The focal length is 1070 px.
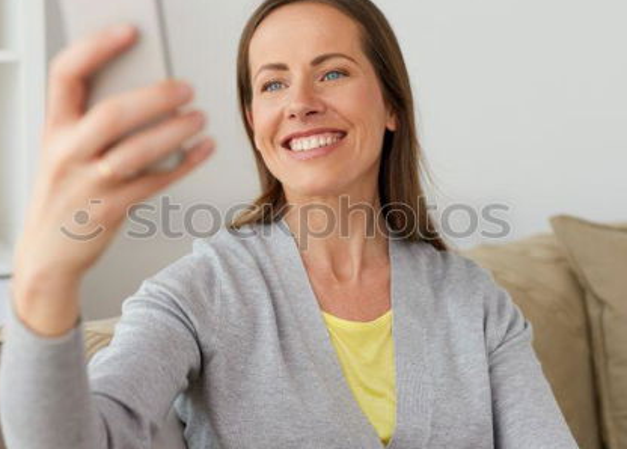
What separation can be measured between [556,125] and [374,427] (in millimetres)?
1840

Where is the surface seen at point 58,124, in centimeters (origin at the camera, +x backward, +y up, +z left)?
(-76, 7, 18)

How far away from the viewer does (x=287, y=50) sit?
4.64ft

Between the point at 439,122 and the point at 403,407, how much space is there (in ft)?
5.15

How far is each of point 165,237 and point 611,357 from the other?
3.50ft

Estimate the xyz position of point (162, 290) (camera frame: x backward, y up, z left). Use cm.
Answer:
(-126, -8, 18)

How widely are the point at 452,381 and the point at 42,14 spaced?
113 cm

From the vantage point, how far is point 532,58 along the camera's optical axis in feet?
9.58

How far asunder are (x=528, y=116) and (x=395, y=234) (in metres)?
1.50

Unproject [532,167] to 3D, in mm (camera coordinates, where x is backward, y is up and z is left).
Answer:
(-2952, 155, -602)

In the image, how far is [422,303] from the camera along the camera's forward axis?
1.42 m

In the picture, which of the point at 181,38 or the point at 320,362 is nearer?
the point at 320,362

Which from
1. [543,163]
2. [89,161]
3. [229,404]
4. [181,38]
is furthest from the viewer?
[543,163]

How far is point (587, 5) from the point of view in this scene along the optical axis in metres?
2.99

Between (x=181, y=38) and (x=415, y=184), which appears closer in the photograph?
(x=415, y=184)

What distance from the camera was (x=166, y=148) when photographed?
74cm

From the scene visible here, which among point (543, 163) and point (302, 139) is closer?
point (302, 139)

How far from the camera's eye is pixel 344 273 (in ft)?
4.77

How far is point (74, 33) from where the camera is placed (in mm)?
787

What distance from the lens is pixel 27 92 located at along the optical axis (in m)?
2.04

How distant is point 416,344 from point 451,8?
1.59 m

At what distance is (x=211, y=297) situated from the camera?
1303 mm

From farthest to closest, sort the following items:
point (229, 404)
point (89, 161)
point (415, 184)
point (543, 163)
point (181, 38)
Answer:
point (543, 163), point (181, 38), point (415, 184), point (229, 404), point (89, 161)
